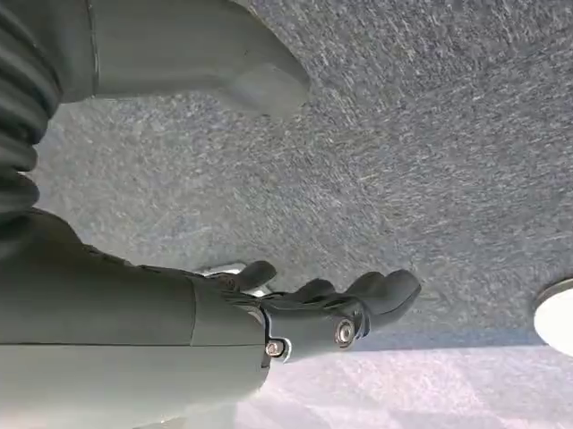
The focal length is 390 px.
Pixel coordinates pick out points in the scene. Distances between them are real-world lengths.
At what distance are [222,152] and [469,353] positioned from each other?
0.886 meters

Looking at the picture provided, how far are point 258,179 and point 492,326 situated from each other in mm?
712

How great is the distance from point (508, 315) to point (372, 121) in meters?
0.622

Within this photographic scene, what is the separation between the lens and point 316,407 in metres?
1.719

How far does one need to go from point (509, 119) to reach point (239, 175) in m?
0.559

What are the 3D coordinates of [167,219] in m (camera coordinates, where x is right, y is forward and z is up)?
(-0.332, 1.116, -0.014)

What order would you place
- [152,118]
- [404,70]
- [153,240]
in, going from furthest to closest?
[153,240] → [152,118] → [404,70]

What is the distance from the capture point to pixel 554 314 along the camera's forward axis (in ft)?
2.662

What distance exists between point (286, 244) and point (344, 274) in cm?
17.7

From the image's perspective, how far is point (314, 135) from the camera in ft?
2.480

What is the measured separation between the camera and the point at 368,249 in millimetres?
935

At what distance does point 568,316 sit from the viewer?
0.802 meters

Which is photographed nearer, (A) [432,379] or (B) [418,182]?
(B) [418,182]

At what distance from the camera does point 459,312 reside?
3.199 ft

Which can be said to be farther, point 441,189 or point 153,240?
point 153,240

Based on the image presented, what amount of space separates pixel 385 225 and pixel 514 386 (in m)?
0.738

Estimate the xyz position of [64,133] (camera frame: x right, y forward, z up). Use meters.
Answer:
(-0.559, 1.012, 0.204)

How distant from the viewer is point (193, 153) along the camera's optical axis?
901 mm

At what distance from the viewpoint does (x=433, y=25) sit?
549mm

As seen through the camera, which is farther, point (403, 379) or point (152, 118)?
point (403, 379)

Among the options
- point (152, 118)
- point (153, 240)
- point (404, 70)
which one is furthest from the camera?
point (153, 240)

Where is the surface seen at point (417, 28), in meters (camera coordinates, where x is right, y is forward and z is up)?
(0.194, 0.558, 0.275)

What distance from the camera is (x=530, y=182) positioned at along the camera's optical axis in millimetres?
671
